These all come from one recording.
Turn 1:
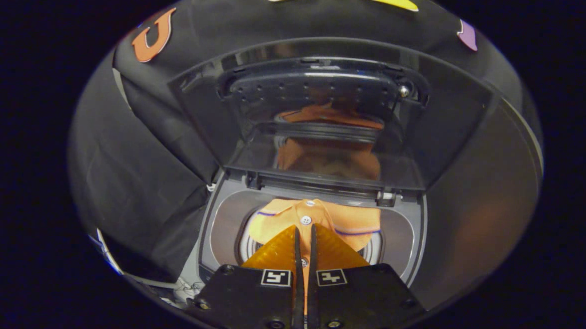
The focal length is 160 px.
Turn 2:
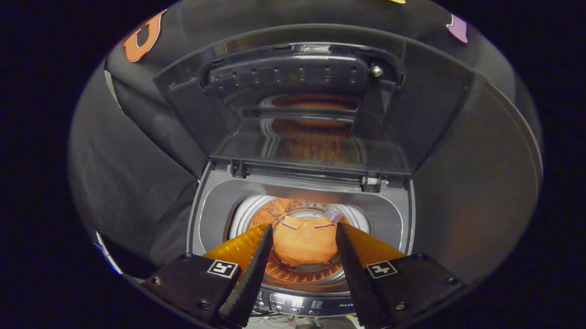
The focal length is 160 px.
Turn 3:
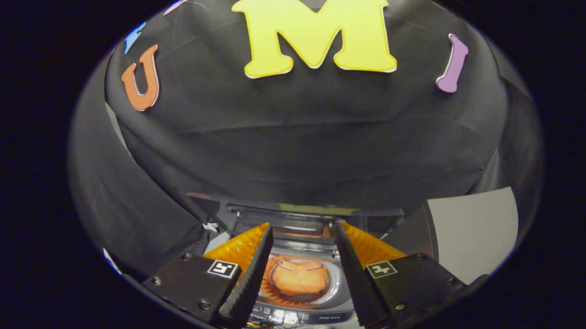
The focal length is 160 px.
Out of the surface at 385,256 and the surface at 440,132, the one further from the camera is the surface at 440,132.
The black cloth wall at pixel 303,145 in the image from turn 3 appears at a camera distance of 50.6 centimetres.
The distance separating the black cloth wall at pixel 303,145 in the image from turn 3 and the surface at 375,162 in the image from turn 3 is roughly 27.1 centimetres.
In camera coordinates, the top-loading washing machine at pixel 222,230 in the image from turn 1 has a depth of 24.7 centimetres.
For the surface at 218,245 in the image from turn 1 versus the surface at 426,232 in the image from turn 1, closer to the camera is the surface at 426,232 in the image from turn 1.
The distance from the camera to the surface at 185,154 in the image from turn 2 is 82.3 centimetres.
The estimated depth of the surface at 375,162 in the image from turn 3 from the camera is 52.8 centimetres.
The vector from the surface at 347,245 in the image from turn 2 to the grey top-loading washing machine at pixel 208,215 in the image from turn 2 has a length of 24.6 centimetres.
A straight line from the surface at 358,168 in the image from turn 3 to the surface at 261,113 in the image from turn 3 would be 40.0 centimetres long.
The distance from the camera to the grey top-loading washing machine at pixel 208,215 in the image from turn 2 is 25.0 centimetres.
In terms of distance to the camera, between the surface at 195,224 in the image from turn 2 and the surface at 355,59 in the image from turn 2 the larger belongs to the surface at 195,224 in the image from turn 2.
